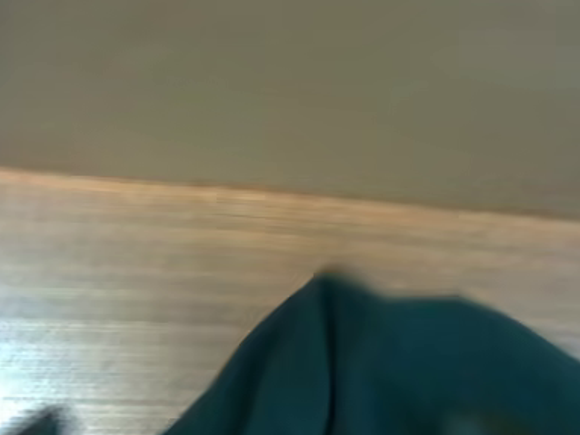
Taking max over x of the image's centre point and the plain black soft garment at (394, 413), which would be picked, the centre or the object?
=> The object
Would rotating the camera to the left push the plain black soft garment at (394, 413) further from the centre of view?
=> Yes
